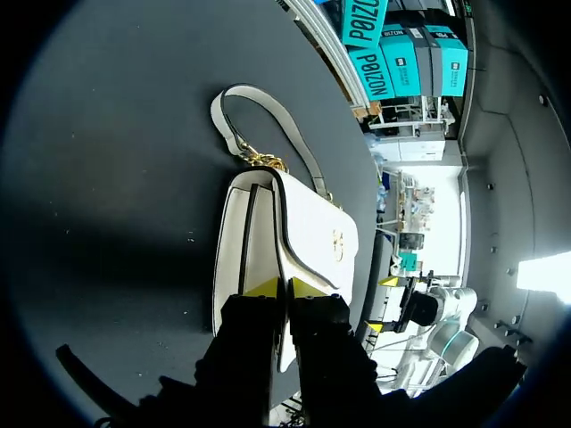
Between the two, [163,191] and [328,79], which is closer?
[163,191]

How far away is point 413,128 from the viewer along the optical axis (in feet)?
9.572

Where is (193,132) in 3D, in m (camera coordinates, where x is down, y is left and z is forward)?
(-0.059, 0.068, 0.120)

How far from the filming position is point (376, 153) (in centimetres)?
396.7

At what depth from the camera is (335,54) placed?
0.547m

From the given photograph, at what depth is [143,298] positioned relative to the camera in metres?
0.089

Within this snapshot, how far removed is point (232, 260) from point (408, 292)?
1.308 ft

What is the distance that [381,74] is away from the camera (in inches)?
24.44

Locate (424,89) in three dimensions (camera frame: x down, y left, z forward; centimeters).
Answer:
(-62.2, -70.4, 60.3)

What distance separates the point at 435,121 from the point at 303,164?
13.069 ft

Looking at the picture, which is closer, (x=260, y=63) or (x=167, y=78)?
(x=167, y=78)

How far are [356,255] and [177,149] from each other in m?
0.477

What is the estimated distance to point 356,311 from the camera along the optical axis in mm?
549

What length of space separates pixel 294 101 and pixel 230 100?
0.380 feet

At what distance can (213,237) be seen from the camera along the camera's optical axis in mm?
138

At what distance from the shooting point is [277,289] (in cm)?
9.9

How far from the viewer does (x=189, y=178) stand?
12.1cm

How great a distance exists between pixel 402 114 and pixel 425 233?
3013mm

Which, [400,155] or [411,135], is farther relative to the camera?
[400,155]

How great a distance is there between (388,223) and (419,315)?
4.612 meters

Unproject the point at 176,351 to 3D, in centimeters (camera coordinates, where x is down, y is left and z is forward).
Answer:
(11.0, 8.6, 10.0)

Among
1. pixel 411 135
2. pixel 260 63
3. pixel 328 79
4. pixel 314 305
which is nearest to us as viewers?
pixel 314 305

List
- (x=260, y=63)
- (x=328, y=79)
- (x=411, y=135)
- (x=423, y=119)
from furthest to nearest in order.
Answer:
(x=411, y=135) > (x=423, y=119) > (x=328, y=79) > (x=260, y=63)
